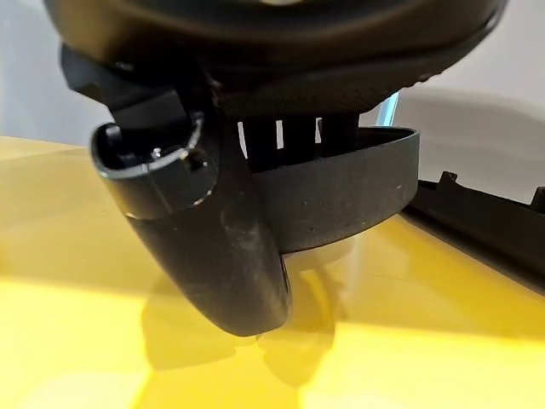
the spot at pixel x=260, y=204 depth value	7.1 cm.
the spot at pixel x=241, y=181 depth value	6.5 cm.
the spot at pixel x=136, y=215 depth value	5.6 cm.
